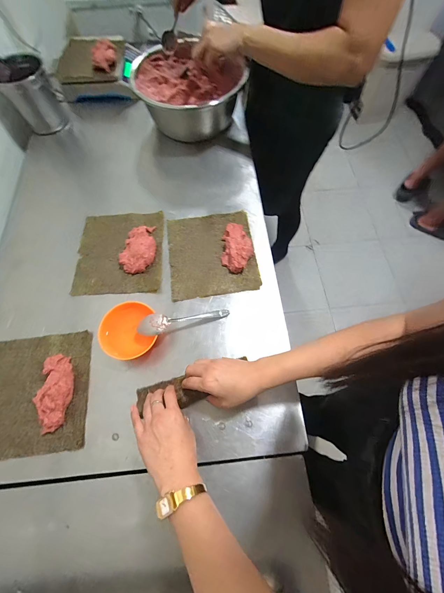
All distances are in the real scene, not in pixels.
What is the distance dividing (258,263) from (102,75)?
727mm

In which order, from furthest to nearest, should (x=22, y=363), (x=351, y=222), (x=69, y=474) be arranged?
(x=351, y=222) > (x=22, y=363) > (x=69, y=474)

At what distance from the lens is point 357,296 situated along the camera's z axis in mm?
1447

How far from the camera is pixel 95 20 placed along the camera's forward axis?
98.6 cm

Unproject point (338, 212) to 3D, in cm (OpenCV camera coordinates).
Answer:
(70.2, -50.4, 159.5)

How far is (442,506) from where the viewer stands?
0.542 ft

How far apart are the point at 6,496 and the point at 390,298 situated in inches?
64.02

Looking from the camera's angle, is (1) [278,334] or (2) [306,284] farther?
(2) [306,284]

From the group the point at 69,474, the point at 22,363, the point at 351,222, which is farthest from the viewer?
the point at 351,222

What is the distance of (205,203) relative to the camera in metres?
0.69

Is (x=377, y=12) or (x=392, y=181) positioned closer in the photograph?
(x=377, y=12)

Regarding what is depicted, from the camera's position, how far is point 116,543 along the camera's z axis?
39.2cm

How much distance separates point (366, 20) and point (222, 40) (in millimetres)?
304

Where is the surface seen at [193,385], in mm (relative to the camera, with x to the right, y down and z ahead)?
(-45, 140, 418)

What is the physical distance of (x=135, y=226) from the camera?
0.61 meters

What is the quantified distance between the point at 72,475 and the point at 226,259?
46.2 centimetres

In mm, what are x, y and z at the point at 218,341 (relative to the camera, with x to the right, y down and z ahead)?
(-7, 87, 508)

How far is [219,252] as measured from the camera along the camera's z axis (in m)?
0.58

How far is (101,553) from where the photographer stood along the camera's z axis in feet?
1.27

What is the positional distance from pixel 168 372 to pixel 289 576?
0.34 m

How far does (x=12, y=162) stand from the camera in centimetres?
72.9

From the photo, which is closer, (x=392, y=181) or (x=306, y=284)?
(x=306, y=284)

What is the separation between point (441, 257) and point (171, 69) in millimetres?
1623
